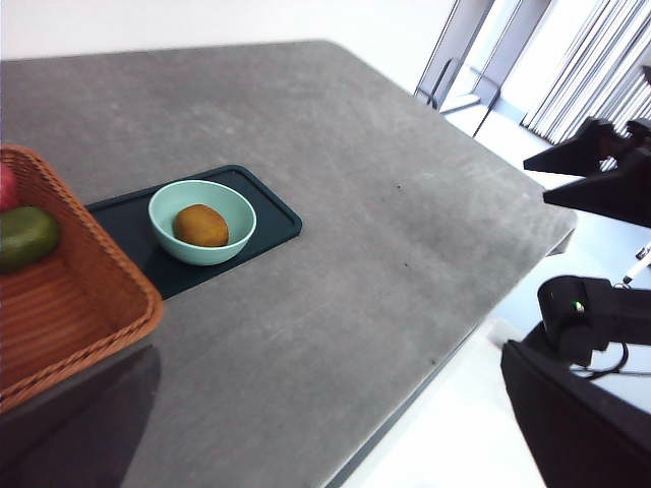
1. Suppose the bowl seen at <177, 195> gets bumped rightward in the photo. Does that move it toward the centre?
Yes.
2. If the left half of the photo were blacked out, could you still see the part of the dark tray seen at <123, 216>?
No.
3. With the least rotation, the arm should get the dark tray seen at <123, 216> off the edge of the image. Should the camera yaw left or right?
Right.
